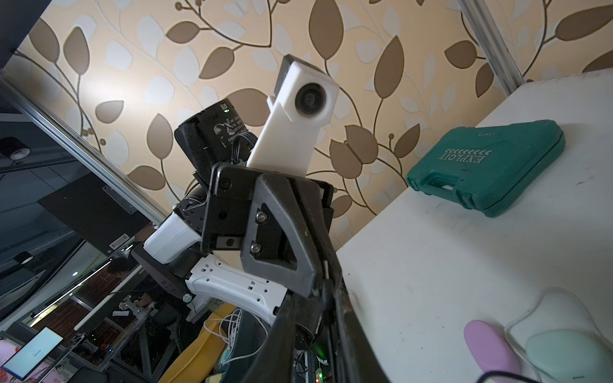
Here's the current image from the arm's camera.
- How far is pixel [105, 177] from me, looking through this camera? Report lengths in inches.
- 23.9 inches
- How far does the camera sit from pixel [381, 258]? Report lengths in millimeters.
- 518 millimeters
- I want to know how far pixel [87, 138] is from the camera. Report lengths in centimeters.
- 59.0 centimeters
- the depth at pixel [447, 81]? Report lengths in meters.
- 0.629 meters
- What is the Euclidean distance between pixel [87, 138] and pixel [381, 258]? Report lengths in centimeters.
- 84.0 centimeters
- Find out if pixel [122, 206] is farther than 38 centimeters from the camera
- yes
